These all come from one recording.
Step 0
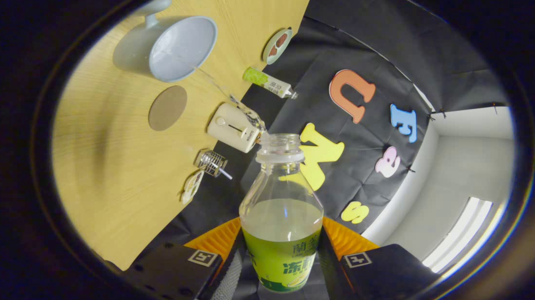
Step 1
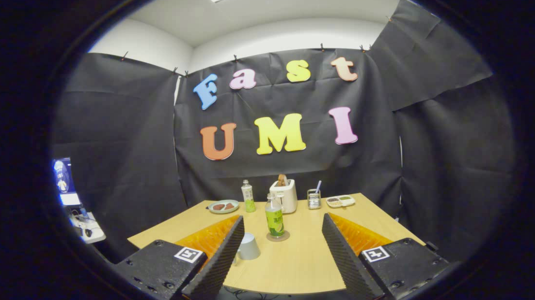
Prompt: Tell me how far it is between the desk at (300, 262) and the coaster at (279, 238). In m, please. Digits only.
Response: 0.179

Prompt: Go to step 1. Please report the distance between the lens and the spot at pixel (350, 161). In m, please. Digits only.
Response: 0.968

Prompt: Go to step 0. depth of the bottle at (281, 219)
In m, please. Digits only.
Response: 0.088

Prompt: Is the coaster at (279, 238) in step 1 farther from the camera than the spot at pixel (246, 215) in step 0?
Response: yes

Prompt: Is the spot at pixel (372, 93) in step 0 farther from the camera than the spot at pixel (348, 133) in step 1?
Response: no

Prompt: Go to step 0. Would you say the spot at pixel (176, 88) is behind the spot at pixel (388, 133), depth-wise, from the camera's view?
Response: no

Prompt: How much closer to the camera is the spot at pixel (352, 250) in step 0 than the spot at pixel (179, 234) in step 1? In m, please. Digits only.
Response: 0.472

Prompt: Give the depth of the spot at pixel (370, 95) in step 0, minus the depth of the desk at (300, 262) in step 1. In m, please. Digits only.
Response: 0.396

